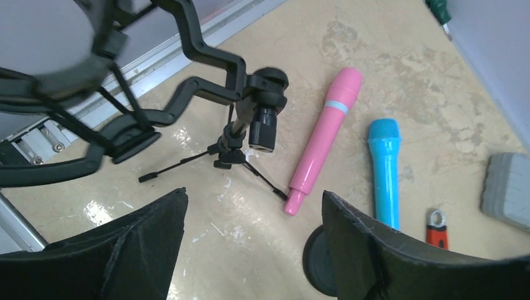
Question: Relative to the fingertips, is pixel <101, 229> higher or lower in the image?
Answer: In the image, pixel <101, 229> appears lower than the fingertips.

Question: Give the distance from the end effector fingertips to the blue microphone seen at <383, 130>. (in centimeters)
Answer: That's about 31.5 cm.

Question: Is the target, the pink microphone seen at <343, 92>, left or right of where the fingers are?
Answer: Right for the pink microphone seen at <343, 92>.

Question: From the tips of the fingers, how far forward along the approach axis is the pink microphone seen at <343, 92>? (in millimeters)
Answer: 245 mm from the fingertips.

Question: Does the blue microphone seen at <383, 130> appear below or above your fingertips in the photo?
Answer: In the photo, the blue microphone seen at <383, 130> is above the fingertips.

